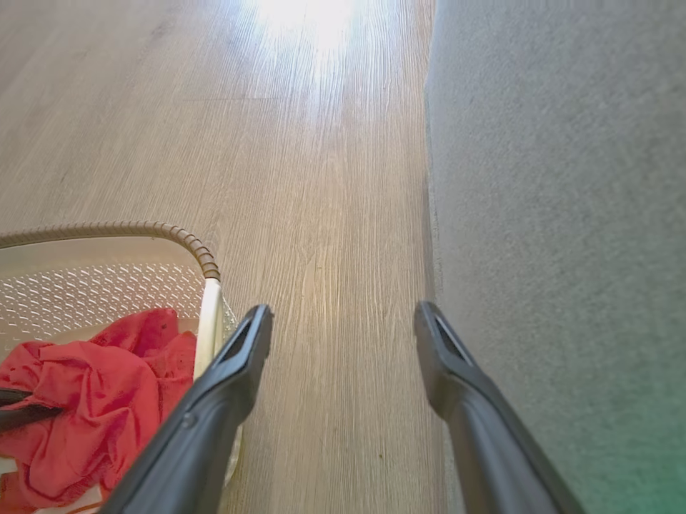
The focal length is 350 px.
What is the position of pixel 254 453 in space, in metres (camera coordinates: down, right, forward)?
(0.187, -0.084, 0.336)

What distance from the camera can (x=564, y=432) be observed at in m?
0.125

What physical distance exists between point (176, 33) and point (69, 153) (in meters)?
0.334

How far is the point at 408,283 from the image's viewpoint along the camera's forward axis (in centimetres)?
41.4

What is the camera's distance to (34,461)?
25.2 centimetres

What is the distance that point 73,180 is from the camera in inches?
20.29

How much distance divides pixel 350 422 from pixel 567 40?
33.3 cm

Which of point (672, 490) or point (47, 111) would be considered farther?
point (47, 111)

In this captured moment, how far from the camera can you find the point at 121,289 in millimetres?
317

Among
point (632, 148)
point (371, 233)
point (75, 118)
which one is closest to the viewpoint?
point (632, 148)

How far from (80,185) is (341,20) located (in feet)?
1.788

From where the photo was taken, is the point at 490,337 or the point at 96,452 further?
the point at 96,452

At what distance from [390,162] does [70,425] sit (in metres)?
0.448

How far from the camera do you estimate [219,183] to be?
0.495 m

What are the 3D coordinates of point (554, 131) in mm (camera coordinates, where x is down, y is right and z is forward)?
(-51, 85, 143)

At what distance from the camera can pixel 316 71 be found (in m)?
0.606

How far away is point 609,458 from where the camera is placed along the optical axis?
4.10 inches

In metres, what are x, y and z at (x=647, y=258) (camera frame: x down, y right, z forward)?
(0.000, 0.083, 0.096)

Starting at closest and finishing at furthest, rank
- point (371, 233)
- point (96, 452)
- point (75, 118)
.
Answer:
point (96, 452)
point (371, 233)
point (75, 118)

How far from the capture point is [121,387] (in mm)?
280

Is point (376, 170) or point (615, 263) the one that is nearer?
point (615, 263)

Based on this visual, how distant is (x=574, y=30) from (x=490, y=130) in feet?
0.235

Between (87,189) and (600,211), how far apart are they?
0.603 m
